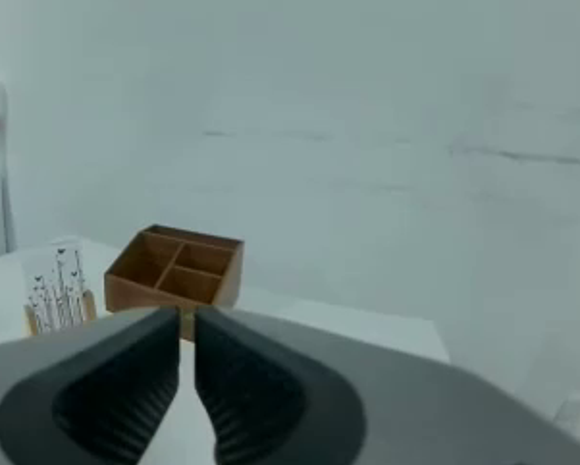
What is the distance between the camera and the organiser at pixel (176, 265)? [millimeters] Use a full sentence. The organiser at pixel (176, 265) sits 475 mm from the camera.
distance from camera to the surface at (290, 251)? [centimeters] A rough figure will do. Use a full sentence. The surface at (290, 251) lies at roughly 80 cm from the camera.
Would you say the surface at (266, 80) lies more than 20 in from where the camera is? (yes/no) yes
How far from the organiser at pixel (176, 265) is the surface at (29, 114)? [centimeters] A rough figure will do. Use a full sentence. The 3D distance between the surface at (29, 114) and the organiser at pixel (176, 265) comes to 109 cm.
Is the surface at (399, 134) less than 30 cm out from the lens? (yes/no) no
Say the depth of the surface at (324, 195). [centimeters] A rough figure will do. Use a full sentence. In this image, the depth of the surface at (324, 195) is roughly 74 cm.
